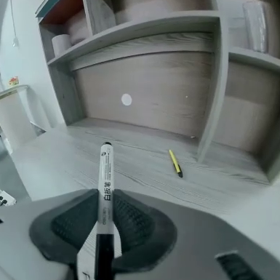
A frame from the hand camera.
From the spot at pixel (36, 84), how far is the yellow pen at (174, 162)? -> Best guess: 51.2 in.
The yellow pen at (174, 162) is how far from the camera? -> Depth: 11.6 in.
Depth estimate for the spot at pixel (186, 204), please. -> It's roughly 8.2 in from the lens.
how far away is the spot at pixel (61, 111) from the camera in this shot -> The depth is 17.5 in.
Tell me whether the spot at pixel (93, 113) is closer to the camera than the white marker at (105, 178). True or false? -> False.
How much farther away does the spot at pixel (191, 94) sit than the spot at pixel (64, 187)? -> The spot at pixel (191, 94) is 4.8 in farther back.
